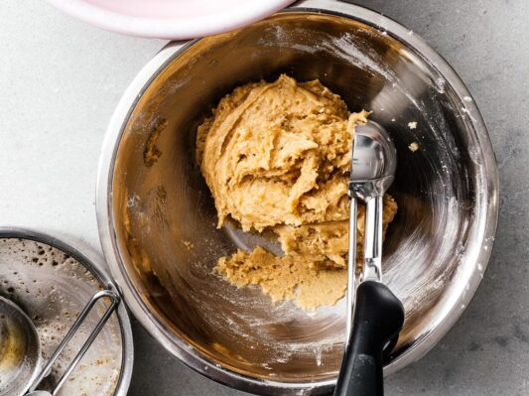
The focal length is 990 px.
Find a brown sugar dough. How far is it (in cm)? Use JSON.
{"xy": [284, 184], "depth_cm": 67.3}
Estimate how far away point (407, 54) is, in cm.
63.1
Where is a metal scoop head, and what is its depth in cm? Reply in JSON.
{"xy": [371, 161], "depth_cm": 66.5}
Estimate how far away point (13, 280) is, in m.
0.706
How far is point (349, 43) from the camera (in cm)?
65.6
